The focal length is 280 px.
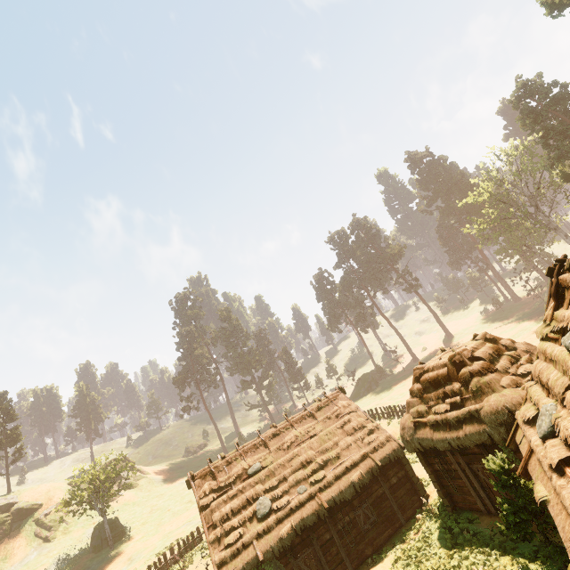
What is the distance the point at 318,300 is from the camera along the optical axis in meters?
75.8

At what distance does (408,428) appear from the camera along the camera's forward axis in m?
14.9

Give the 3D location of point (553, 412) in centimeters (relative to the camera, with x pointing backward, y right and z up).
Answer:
(-732, 690, -328)

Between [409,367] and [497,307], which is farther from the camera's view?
[497,307]

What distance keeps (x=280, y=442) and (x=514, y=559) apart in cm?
1285

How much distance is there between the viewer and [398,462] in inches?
717

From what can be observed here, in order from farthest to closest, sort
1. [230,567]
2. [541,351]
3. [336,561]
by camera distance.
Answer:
[336,561] > [230,567] > [541,351]

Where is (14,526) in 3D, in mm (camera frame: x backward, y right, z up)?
(-39125, -37108, -33195)

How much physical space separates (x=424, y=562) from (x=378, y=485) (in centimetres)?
488

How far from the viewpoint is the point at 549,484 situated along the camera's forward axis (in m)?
7.05

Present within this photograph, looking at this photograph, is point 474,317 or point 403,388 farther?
point 474,317

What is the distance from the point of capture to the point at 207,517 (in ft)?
53.3

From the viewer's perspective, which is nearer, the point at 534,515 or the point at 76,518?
the point at 534,515

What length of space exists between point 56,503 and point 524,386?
62016 millimetres

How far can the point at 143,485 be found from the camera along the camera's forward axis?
50531mm

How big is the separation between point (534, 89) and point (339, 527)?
163 feet

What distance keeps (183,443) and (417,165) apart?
9586 cm

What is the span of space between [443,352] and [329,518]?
11464mm

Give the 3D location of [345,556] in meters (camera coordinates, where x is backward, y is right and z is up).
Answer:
(-15.32, 3.23, -14.58)

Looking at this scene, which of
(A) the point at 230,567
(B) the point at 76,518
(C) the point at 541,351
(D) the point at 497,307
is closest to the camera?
(C) the point at 541,351

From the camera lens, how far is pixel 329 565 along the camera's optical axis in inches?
593

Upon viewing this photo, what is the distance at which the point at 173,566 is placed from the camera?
77.6 ft

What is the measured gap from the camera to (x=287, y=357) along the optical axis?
7325cm
